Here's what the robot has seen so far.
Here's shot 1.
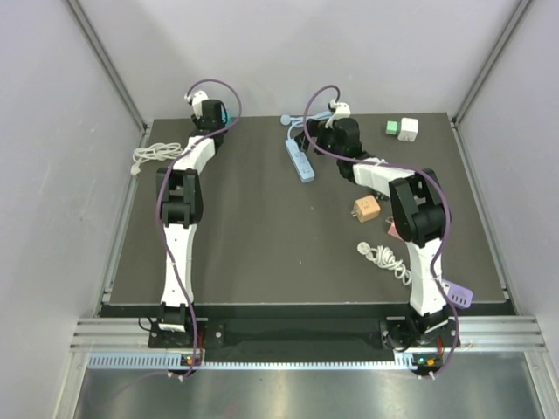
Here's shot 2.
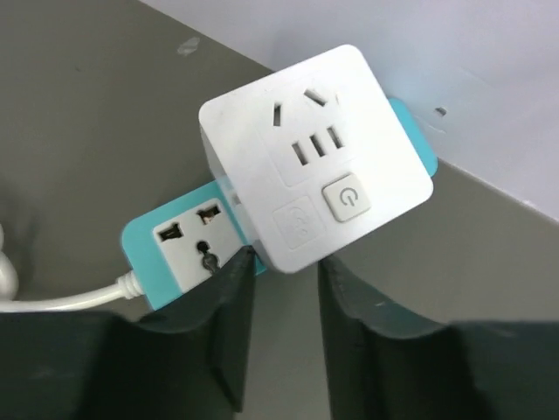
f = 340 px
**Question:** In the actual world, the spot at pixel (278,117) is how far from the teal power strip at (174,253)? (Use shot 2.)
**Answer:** approximately 8.4 centimeters

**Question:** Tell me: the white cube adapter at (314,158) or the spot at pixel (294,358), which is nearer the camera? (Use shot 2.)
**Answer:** the white cube adapter at (314,158)

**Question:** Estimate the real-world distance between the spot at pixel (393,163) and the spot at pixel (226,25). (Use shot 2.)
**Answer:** approximately 13.4 centimeters

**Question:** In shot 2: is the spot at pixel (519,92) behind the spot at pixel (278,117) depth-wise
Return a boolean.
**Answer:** true

